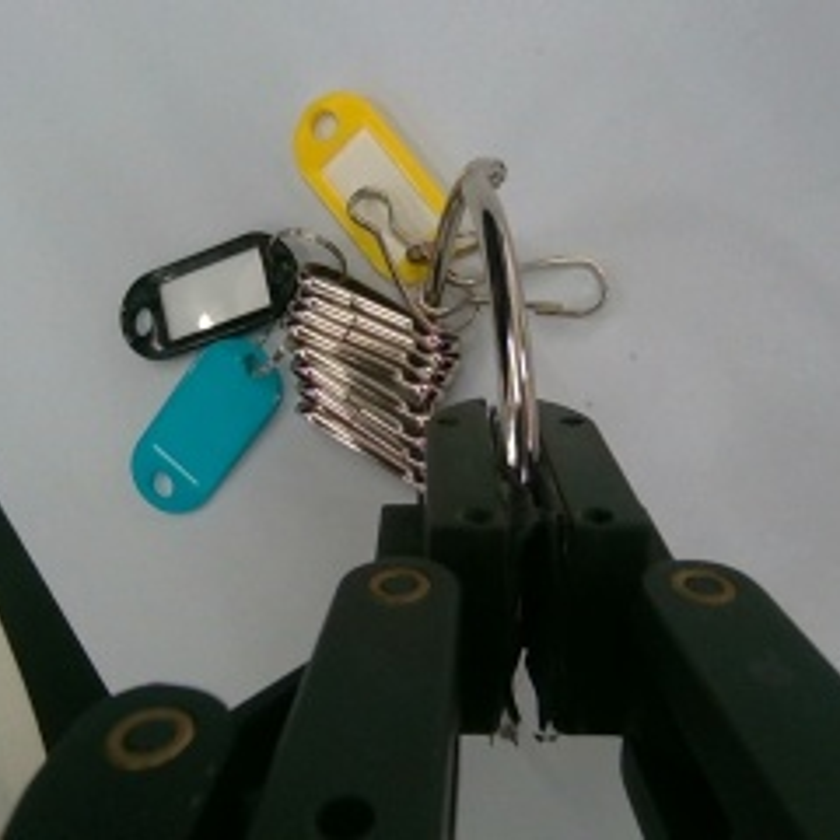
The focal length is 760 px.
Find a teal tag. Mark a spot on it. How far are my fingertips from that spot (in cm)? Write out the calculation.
Where the fingertips would meet: at (499, 463), depth ≈ 11.2 cm
Teal tag: at (222, 404), depth ≈ 17.5 cm
Ahead = object depth - fingertip depth = 17.5 - 11.2 = 6.3 cm
Right of the fingertips ≈ -5.9 cm
Down from the fingertips ≈ -1.0 cm
Straight-line distance = sqrt(ahead^2 + right^2 + down^2) = sqrt(6.3^2 + (-5.9)^2 + (-1.0)^2) = 8.7 cm
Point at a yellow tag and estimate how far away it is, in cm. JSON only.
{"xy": [351, 148], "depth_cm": 16.8}
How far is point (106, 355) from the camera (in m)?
0.189
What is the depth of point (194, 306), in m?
0.177
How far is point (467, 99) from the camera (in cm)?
16.4
